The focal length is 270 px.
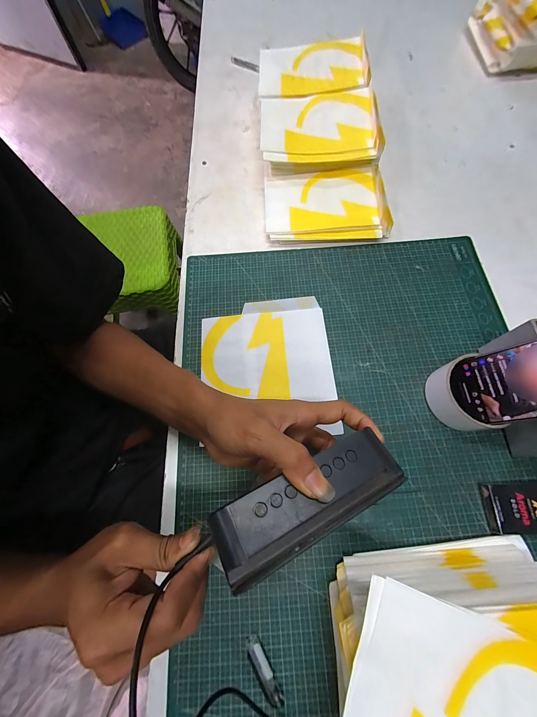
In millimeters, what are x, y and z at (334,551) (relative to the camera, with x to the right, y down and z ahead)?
(71, 206, 285)

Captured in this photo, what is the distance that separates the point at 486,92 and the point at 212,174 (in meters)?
0.60

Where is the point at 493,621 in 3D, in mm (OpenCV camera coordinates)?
(163, 190, 193)

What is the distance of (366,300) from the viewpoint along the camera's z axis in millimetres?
391

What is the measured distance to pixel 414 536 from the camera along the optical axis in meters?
0.29

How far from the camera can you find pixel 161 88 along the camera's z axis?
186.0cm

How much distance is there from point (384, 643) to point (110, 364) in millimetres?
345

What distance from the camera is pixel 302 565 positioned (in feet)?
0.92

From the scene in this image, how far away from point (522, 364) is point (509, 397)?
36mm

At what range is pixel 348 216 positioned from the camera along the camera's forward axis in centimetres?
42.1

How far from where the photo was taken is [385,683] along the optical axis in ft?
0.61

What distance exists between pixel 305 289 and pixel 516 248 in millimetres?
353

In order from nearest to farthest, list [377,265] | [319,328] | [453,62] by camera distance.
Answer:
[319,328] < [377,265] < [453,62]

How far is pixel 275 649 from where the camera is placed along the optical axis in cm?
25.8

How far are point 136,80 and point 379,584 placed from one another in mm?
2877

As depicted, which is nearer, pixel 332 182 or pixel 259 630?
pixel 259 630

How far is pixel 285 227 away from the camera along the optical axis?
426 mm

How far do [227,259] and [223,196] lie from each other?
0.15m

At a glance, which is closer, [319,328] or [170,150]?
[319,328]

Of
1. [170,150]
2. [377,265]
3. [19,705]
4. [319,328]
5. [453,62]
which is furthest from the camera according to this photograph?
[170,150]

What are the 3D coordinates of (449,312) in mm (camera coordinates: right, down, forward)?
(260, -67, 384)

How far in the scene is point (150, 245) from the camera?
70.8 centimetres
